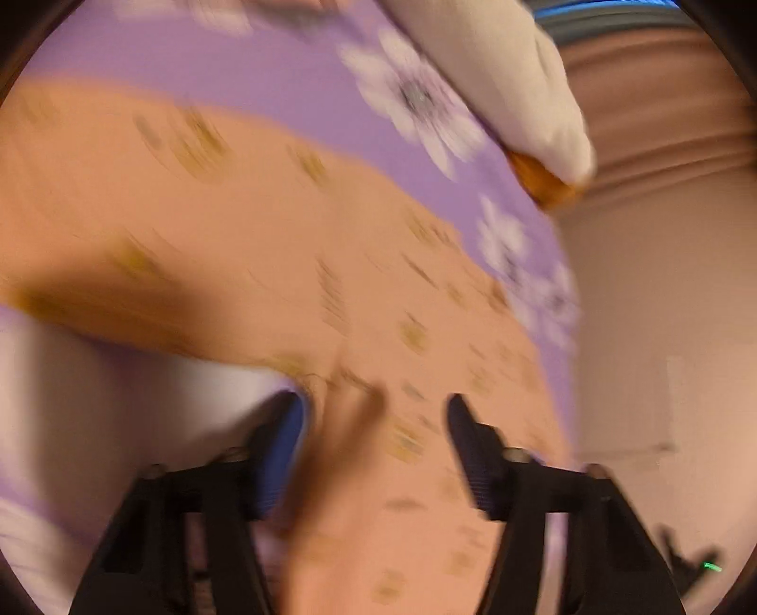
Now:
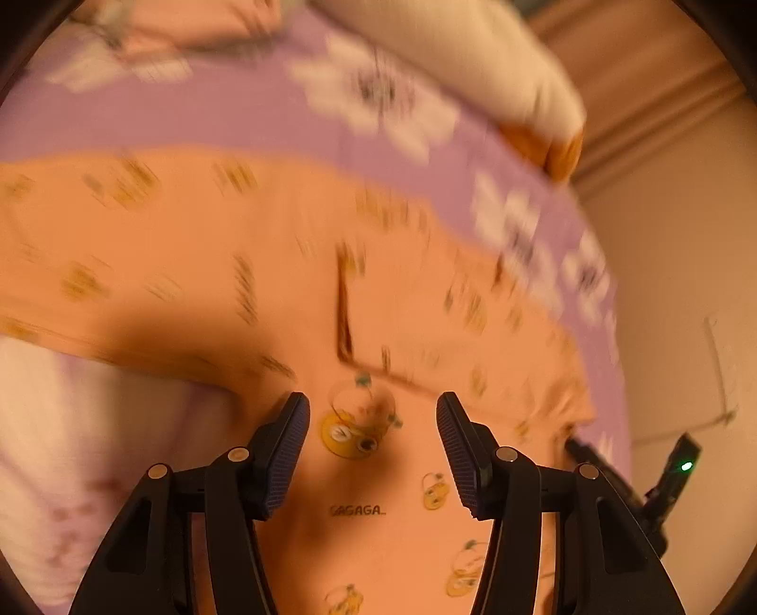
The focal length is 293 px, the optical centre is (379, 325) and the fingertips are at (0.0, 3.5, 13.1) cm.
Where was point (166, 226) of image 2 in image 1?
[241, 204]
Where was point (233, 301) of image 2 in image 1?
[319, 306]
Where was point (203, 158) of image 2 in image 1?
[277, 137]
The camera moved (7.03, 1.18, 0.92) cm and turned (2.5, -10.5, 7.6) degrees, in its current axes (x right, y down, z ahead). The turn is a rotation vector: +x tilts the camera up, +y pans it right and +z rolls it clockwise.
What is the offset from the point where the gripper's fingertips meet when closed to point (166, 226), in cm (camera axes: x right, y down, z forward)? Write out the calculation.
Match in image 1: (241, 204)
Lens distortion: too large to triangulate
Depth ≈ 12.6 cm
Right of the camera ≈ -12.1 cm
Down from the camera ≈ -5.6 cm
Offset = (right, down, depth) - fingertips = (-12.1, -5.6, 12.6) - (0.0, 3.5, 13.1) = (-12.1, -9.1, -0.5) cm
Between the fingers? no
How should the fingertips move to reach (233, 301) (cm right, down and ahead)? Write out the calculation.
Match in image 1: (319, 306)
Lens distortion: too large to triangulate
Depth ≈ 13.7 cm
Right of the camera ≈ -7.6 cm
Down from the camera ≈ -1.3 cm
Offset = (right, down, depth) - fingertips = (-7.6, -1.3, 13.7) - (0.0, 3.5, 13.1) = (-7.6, -4.8, 0.6) cm
Between the fingers? no
